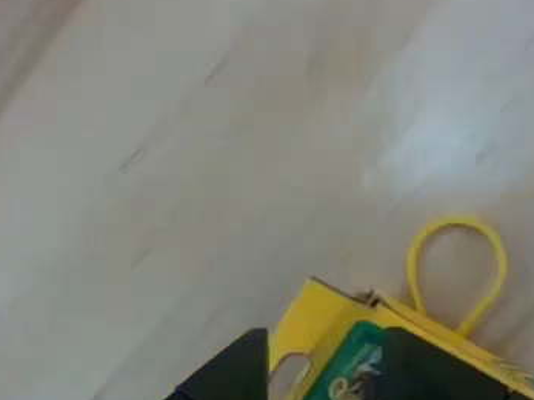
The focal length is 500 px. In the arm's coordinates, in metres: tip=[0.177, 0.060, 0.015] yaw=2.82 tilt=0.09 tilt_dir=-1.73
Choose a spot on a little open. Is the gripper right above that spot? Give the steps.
Little open: at (325, 351)
Where the gripper would land: (326, 331)
Offset right in the image: about 0.001 m
Offset up in the image: about -0.005 m
Image right, in the arm's axes = (cos(yaw), sin(yaw)) = (cos(2.82), sin(2.82)) = (-0.949, 0.316)
Image up, in the arm's axes = (-sin(yaw), cos(yaw)) = (-0.316, -0.949)
Move = offset right * image right + offset up * image up = 0.001 * (-0.949, 0.316) + (-0.005) * (-0.316, -0.949) = (0.001, 0.005) m
New position = tip + move = (0.177, 0.060) + (0.001, 0.005) = (0.178, 0.065) m
Distance to move = sqrt(0.001^2 + 0.005^2) = 0.005 m
Lined up (within 0.02 m)? 0.005 < 0.02, so yes
